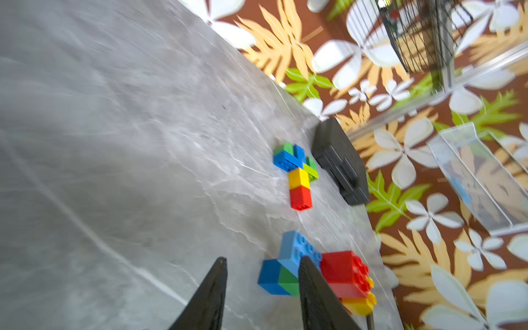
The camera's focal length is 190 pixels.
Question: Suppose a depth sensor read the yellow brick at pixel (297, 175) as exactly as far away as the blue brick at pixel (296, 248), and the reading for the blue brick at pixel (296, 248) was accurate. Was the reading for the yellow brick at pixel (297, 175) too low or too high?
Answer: Too low

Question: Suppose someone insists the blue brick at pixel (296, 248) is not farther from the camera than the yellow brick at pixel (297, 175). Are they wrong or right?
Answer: Right

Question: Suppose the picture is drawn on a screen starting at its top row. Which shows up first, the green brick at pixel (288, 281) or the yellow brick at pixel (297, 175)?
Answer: The yellow brick

